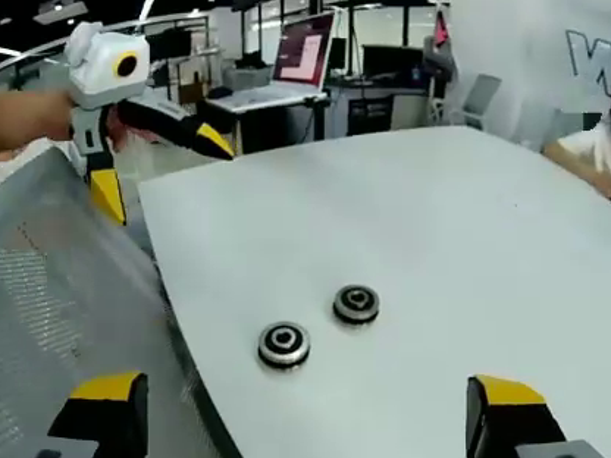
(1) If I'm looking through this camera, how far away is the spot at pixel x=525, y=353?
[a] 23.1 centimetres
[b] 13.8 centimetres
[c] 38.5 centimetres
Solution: a
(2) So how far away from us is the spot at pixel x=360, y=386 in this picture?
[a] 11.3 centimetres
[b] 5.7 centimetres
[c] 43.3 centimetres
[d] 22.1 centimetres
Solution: d
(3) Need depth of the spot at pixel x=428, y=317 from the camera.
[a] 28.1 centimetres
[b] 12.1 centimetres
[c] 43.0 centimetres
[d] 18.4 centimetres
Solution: a
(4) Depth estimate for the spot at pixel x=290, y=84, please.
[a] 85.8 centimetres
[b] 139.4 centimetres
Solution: a
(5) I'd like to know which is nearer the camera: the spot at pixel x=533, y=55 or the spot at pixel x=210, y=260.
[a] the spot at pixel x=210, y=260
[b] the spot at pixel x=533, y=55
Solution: a
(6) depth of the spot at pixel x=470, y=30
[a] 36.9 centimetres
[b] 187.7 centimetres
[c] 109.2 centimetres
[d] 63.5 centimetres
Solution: b
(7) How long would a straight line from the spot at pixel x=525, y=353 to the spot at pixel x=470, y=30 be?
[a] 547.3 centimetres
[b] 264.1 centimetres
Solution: b
